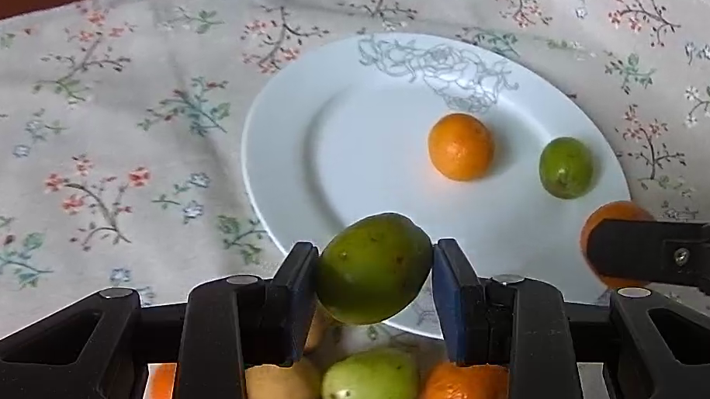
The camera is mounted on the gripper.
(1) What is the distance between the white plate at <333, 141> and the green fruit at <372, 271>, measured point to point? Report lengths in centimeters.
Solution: roughly 16.1 centimeters
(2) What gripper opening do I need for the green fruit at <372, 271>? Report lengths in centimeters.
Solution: Best guess: 3.1 centimeters.
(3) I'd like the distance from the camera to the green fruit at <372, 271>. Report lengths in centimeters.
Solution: Estimated at 13.7 centimeters.
